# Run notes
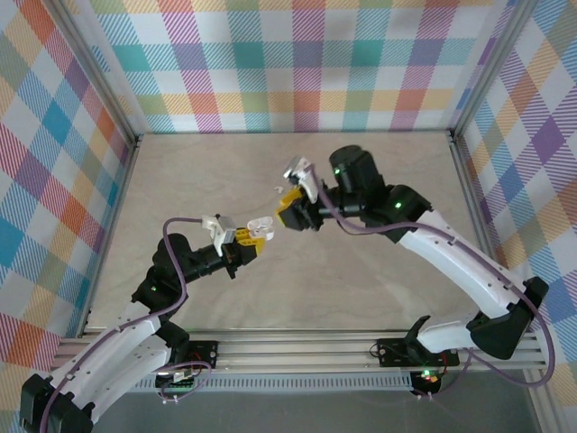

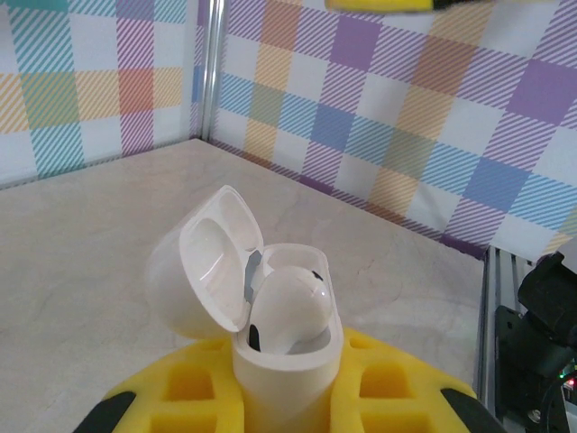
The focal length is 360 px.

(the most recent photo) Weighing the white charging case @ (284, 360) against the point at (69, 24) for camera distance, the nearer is the white charging case @ (284, 360).
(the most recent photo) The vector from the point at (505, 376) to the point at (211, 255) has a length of 48cm.
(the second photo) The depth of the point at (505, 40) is 59cm.
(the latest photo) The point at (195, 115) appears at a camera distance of 92cm.
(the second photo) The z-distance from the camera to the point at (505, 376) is 42cm.
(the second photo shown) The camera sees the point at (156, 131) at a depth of 82cm.
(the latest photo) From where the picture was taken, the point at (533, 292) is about 40cm away.
